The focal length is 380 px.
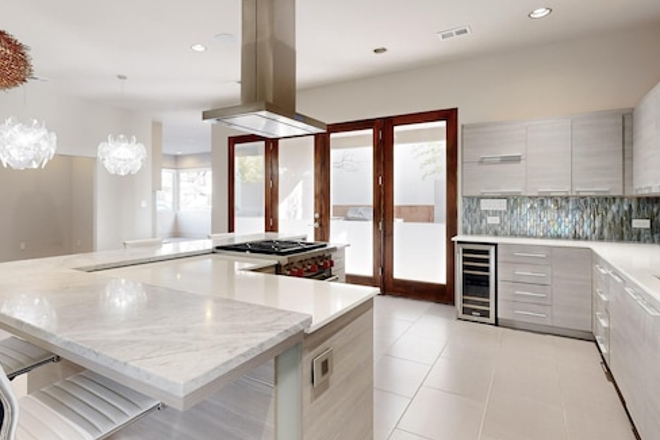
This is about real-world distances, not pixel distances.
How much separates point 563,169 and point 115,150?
5.27m

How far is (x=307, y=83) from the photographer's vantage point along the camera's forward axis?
17.9 ft

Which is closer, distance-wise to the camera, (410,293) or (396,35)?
(396,35)

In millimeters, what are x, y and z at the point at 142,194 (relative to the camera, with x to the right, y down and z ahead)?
(-3718, -512, 7133)

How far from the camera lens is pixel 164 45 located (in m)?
3.93

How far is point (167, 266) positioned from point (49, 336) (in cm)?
131

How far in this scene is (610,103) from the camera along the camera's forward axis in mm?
4077

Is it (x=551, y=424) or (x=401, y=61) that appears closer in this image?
(x=551, y=424)

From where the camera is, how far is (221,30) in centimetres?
363

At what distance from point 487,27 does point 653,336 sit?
302 centimetres

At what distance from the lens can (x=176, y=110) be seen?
6892mm

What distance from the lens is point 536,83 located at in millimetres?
4359

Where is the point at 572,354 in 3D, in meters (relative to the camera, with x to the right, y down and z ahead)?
(2.00, 1.11, 3.49)

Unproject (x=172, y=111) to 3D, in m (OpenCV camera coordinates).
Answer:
(-3.07, -2.10, 6.98)

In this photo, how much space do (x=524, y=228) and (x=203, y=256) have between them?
356cm

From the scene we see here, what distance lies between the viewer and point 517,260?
13.1 ft

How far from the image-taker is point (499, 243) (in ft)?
13.3

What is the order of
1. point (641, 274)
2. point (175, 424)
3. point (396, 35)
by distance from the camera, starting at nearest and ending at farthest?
point (175, 424)
point (641, 274)
point (396, 35)

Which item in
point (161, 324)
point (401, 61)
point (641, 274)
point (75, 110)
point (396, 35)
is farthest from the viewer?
point (75, 110)

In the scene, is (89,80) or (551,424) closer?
(551,424)

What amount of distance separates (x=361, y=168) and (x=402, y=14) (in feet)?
7.40

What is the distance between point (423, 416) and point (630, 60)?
3.93 m

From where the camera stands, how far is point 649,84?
395cm
